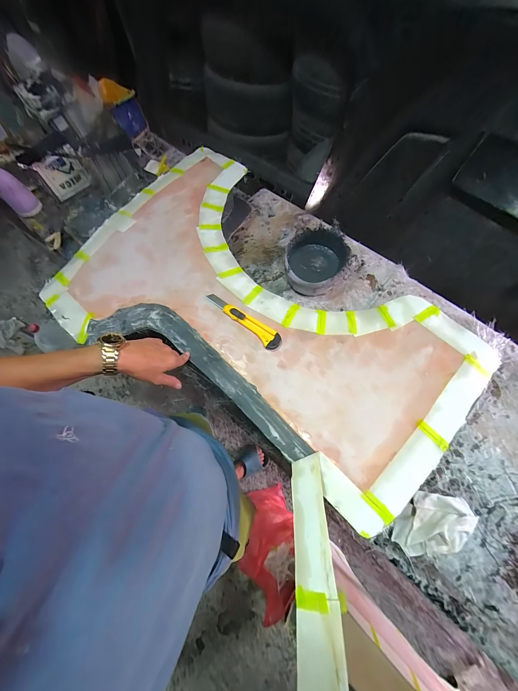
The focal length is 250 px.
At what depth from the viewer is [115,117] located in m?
0.873

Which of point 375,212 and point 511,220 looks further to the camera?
point 375,212

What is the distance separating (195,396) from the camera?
135.1cm

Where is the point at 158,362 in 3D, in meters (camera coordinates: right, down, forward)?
(-0.168, 0.028, 0.421)

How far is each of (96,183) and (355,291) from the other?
3.004ft

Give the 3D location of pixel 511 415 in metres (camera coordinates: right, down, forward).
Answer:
(0.613, 0.170, 0.613)

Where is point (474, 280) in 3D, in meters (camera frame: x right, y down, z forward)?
(1.012, -0.305, 1.188)

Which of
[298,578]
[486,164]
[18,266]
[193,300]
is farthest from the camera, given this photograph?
[18,266]

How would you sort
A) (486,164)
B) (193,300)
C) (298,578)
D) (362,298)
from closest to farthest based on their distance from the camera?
(298,578)
(193,300)
(362,298)
(486,164)

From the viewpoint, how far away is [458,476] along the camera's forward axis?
572 mm

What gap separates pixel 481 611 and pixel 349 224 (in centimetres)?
146.5

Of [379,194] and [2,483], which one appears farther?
[379,194]

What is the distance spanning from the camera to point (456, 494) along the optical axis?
557 millimetres

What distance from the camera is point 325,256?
74.8 cm

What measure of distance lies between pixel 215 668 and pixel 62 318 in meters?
1.420

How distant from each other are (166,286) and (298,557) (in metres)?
0.543

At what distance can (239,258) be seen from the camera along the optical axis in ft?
2.715

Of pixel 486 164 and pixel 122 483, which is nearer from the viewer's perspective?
pixel 122 483

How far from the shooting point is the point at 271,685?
96.9cm

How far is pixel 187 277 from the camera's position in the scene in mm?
575

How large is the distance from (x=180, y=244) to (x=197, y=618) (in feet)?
4.714

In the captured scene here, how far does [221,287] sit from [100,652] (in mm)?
511

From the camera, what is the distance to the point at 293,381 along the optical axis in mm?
494
